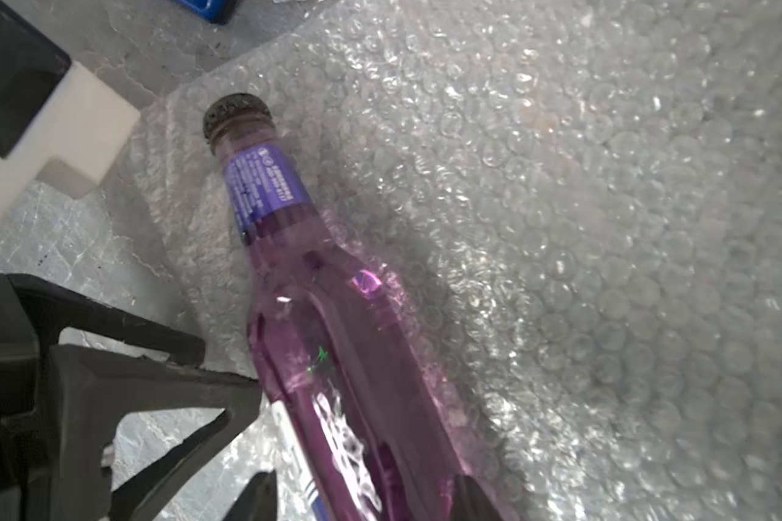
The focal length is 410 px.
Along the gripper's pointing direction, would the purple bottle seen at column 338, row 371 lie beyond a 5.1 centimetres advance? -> No
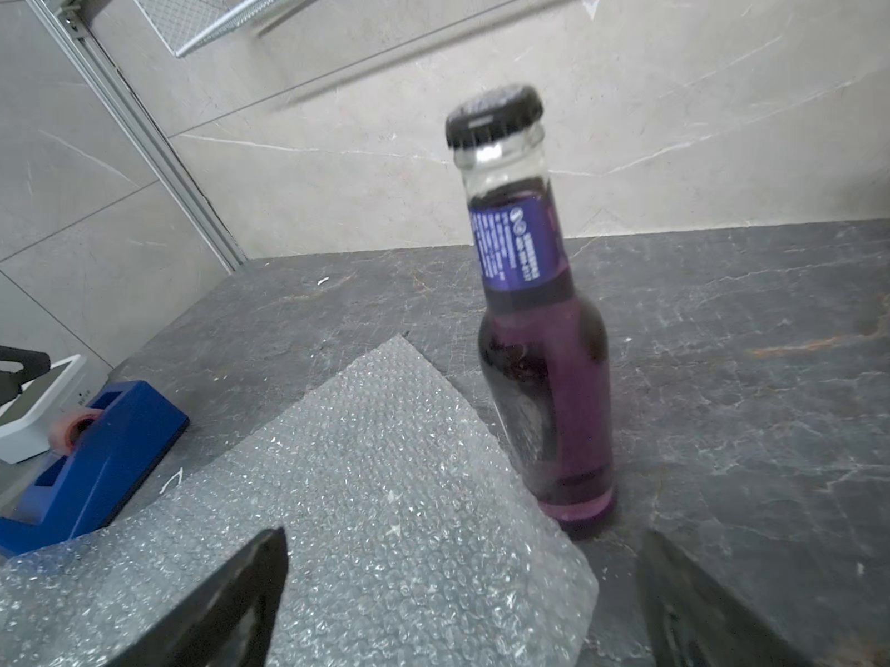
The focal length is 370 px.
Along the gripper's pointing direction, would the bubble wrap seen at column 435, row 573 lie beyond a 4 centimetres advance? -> Yes
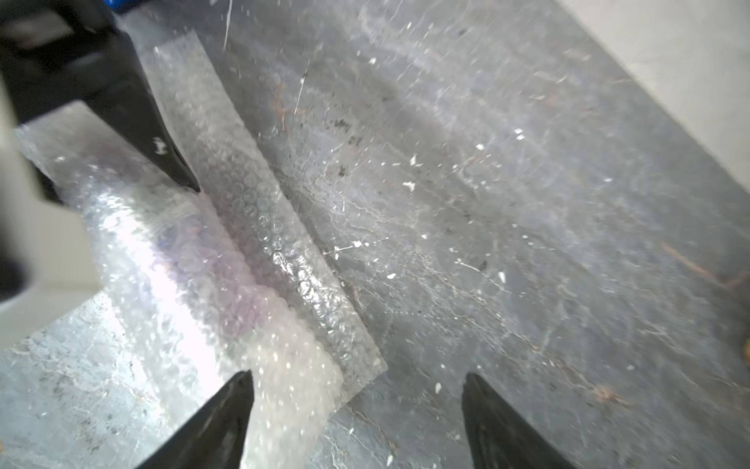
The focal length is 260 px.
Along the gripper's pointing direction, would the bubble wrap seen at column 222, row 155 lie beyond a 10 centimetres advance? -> Yes
